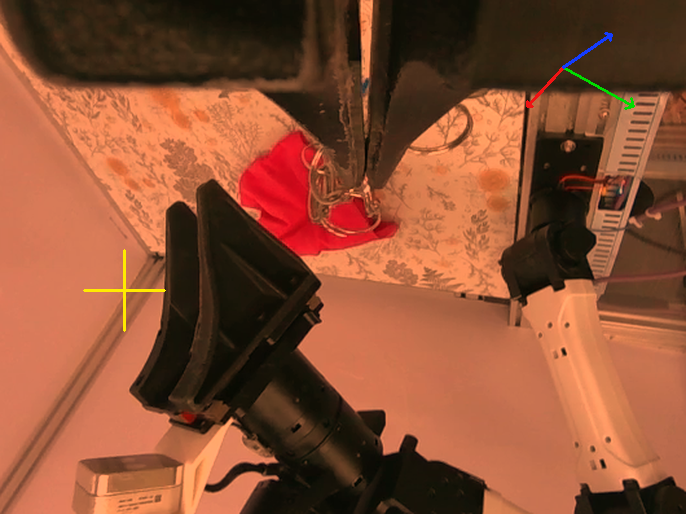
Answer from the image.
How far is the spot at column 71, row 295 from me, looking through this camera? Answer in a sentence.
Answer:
Its depth is about 91.0cm.
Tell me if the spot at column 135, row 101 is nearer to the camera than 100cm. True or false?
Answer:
true
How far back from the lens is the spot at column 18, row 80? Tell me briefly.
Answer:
Maybe 75.5cm.
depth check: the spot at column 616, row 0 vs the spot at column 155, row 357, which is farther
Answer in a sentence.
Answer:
The spot at column 155, row 357 sits farther back.
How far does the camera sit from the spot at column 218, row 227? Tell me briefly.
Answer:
Depth: 28.5cm.
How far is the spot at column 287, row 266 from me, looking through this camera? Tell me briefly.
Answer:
Maybe 30.0cm.
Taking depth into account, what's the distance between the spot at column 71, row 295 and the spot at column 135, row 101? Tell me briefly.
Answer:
39.6cm or so.
